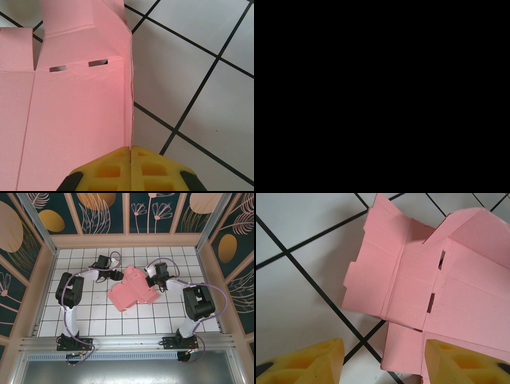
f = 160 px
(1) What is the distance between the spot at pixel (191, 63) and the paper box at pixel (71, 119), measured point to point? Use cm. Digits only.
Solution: 14.0
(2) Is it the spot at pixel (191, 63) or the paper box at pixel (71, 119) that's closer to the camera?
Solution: paper box at pixel (71, 119)
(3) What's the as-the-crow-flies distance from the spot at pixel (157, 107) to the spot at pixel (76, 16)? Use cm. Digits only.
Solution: 12.9
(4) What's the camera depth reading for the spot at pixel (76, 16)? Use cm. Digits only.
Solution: 16.7
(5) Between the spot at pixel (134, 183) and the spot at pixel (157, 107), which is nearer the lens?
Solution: spot at pixel (134, 183)
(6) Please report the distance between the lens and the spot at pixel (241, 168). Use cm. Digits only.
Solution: 14.4
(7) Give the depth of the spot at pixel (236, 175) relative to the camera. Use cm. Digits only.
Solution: 14.2
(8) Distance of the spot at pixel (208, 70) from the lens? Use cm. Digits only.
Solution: 17.3
